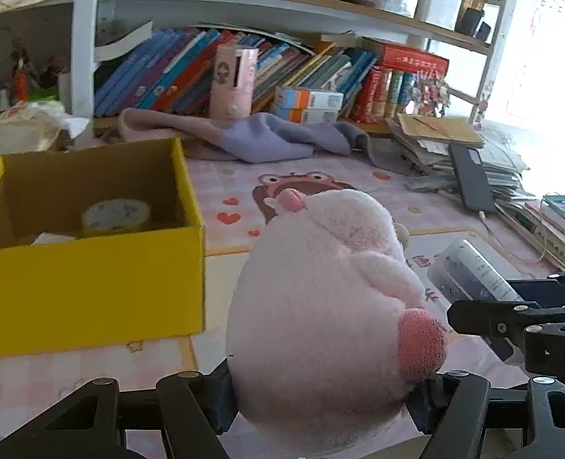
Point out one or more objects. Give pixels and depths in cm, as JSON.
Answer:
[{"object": "pink plush pig", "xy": [325, 298], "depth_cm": 10.2}, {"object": "tape roll", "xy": [117, 216], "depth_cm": 44.7}, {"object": "dark phone", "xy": [470, 177], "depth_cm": 70.2}, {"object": "open yellow box", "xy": [72, 287], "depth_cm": 28.2}, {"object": "purple cloth", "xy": [267, 142], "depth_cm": 71.3}]

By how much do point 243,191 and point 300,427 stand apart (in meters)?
0.536

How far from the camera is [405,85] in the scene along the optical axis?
0.990 m

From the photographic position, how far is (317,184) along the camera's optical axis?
2.242 ft

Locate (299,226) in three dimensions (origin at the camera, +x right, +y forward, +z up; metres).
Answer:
(0.005, 0.123, 0.001)

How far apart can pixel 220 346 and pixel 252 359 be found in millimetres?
259

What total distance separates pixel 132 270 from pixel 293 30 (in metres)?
0.830

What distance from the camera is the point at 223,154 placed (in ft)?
2.330

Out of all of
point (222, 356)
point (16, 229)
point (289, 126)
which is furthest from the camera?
point (289, 126)

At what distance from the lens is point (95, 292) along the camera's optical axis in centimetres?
29.3

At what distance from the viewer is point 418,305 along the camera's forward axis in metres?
0.102

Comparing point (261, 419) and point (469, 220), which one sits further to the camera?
point (469, 220)

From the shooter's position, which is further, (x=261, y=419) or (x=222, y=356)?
(x=222, y=356)

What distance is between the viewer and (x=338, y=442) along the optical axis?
103mm

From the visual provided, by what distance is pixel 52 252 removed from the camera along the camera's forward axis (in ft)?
0.854

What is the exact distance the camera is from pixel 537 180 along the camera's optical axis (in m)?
1.019

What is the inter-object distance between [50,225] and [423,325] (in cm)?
49.8

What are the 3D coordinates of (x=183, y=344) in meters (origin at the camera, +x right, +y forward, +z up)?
(-0.093, 0.346, -0.104)
